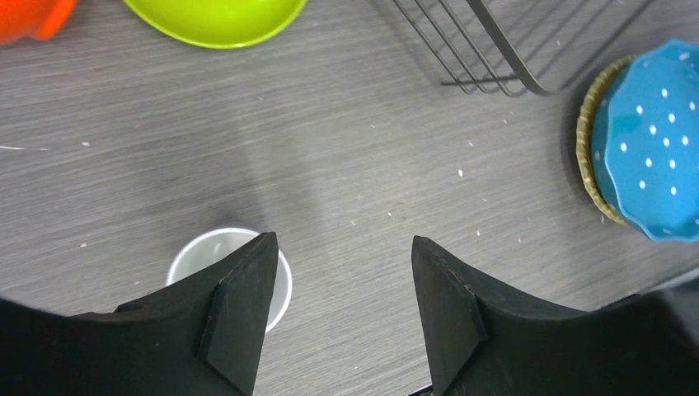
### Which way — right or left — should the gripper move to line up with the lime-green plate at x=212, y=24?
left

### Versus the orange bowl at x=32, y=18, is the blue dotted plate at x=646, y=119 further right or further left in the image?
right

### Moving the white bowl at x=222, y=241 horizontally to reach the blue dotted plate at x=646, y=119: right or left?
right

